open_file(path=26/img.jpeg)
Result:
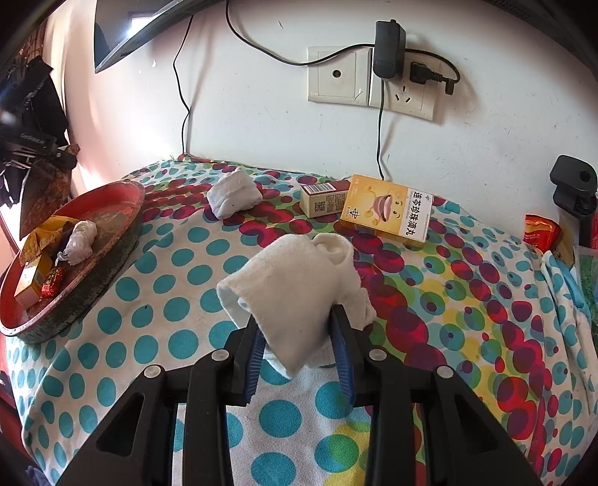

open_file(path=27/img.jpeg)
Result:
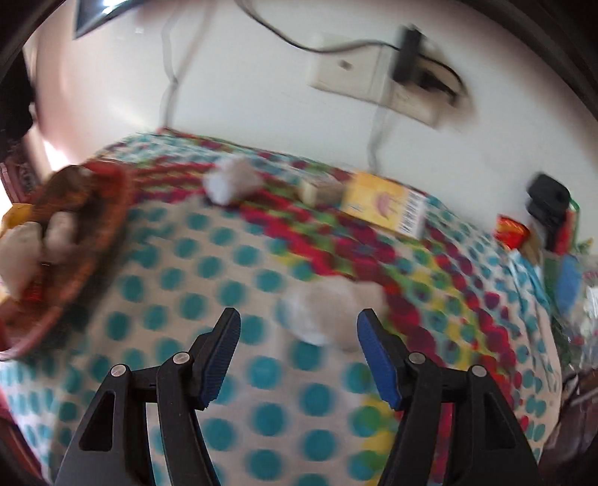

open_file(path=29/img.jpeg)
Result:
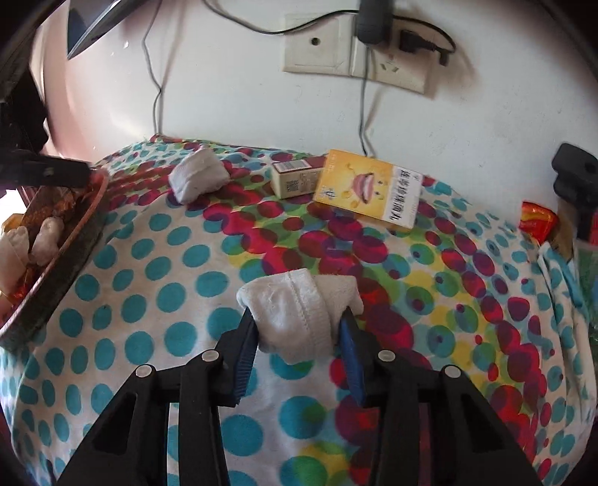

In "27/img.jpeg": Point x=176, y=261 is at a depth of 0.197 m.
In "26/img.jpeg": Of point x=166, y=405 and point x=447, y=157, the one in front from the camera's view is point x=166, y=405.
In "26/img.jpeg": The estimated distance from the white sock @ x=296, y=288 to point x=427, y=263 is 0.165 m.
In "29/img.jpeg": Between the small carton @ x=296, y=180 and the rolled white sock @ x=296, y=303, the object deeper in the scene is the small carton.
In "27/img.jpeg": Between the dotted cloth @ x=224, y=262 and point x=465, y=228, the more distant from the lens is point x=465, y=228.
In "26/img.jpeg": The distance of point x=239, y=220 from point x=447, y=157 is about 0.291 m.
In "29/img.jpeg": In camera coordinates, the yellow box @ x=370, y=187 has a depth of 0.184 m.
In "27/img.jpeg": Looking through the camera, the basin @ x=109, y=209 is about 0.227 m away.
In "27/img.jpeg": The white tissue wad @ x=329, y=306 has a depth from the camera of 0.168 m.
